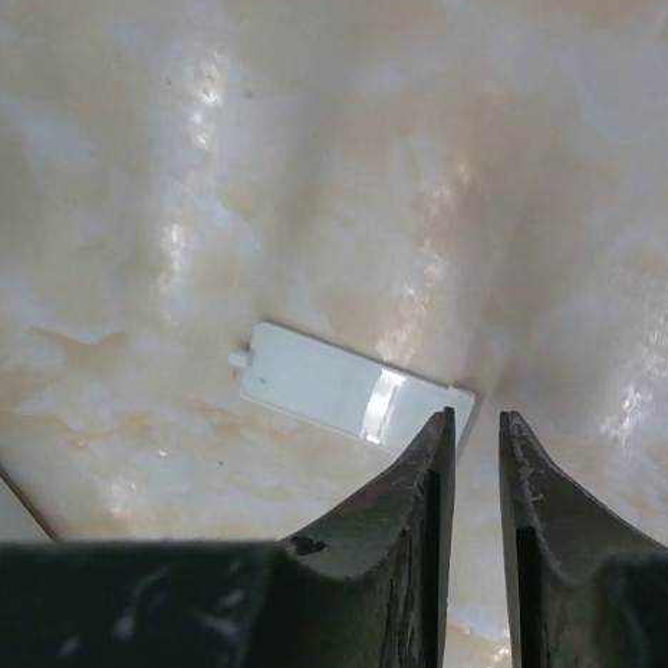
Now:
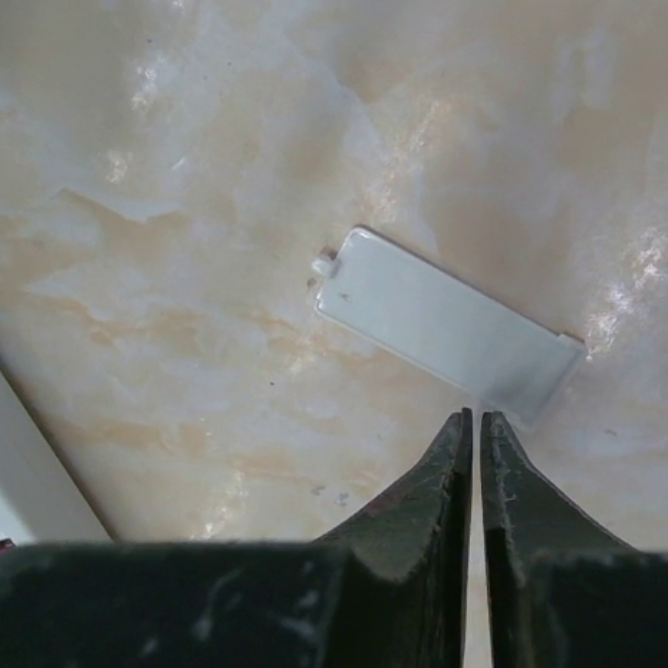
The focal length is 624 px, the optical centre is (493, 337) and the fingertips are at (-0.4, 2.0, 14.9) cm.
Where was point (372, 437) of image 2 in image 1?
[312, 498]
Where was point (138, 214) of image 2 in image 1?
[91, 338]
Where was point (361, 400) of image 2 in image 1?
[296, 467]
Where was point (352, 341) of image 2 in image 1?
[278, 417]
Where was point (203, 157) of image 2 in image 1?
[132, 284]
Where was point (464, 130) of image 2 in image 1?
[330, 229]
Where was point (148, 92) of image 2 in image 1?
[83, 240]
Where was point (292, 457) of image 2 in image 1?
[250, 524]
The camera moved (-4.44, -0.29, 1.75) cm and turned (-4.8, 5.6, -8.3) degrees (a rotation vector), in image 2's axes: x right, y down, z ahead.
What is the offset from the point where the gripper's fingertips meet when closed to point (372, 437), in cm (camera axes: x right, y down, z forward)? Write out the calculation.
Match in image 1: (312, 498)
Lens distortion: small
Corrected for the turn = (312, 498) rotated by (4.8, -5.6, 8.3) degrees = (229, 416)
Shift in x = 229 - 372 = -143 px
Pixels from centre = 229 - 493 = -264 px
Depth = (focal length * move right - pixels from centre * move ahead) / shift = (624 * (-4.44) - (-264) * 1.75) / (-143) = (-2770.56 - (-462)) / (-143) = -2308.56 / (-143) = 16.1 cm
Right of the camera = (x - centre x) * depth / focal length = (372 - 493) * 16.1 / 624 = -3.1 cm
Down from the camera = (y - centre y) * depth / focal length = (437 - 337) * 16.1 / 624 = 2.6 cm
From the fingertips = (right, down, depth) - fingertips = (-3.1, 2.6, 16.1) - (-0.4, 2.0, 14.9) = (-2.7, 0.6, 1.2) cm
Between the fingers? maybe
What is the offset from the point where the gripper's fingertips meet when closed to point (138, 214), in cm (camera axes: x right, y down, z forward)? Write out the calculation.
Match in image 1: (91, 338)
Lens distortion: small
Corrected for the turn = (91, 338) rotated by (4.8, -5.6, 8.3) degrees = (4, 216)
Shift in x = 4 - 138 = -134 px
Pixels from centre = 4 - 493 = -489 px
Depth = (focal length * move right - pixels from centre * move ahead) / shift = (624 * (-4.44) - (-489) * 1.75) / (-134) = (-2770.56 - (-855.75)) / (-134) = -1914.81 / (-134) = 14.3 cm
Right of the camera = (x - centre x) * depth / focal length = (138 - 493) * 14.3 / 624 = -8.1 cm
Down from the camera = (y - centre y) * depth / focal length = (214 - 337) * 14.3 / 624 = -2.8 cm
From the fingertips = (right, down, depth) - fingertips = (-8.1, -2.8, 14.3) - (-0.4, 2.0, 14.9) = (-7.7, -4.8, -0.6) cm
Between the fingers? no
